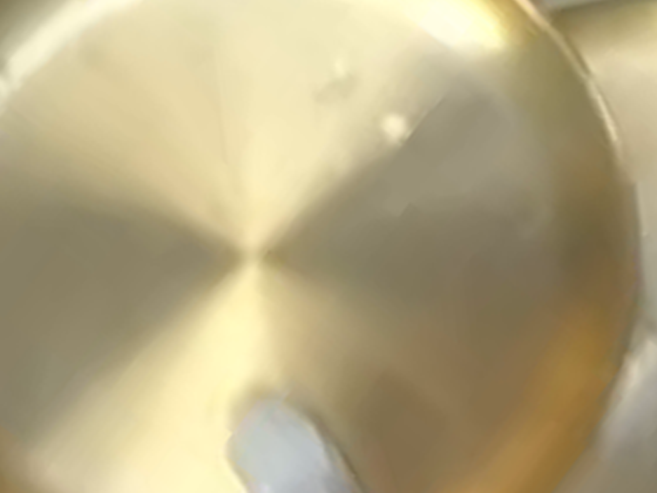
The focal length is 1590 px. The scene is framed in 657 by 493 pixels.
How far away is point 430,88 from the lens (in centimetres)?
35.9

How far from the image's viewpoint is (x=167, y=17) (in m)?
0.363

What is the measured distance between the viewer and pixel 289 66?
363 mm

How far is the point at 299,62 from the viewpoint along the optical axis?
1.188 ft

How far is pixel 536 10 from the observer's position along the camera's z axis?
14.03 inches

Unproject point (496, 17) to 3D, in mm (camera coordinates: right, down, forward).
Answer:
(38, -52, 356)

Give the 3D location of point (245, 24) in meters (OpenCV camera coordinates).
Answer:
(-0.019, -0.050, 0.362)

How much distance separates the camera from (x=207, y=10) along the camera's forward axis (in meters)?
0.363

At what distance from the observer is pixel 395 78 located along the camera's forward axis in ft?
1.180

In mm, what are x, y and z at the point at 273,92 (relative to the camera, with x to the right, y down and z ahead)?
(-12, -35, 363)

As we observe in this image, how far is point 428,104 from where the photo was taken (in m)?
0.360

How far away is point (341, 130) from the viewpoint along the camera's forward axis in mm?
362

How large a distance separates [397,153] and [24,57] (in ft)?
0.283
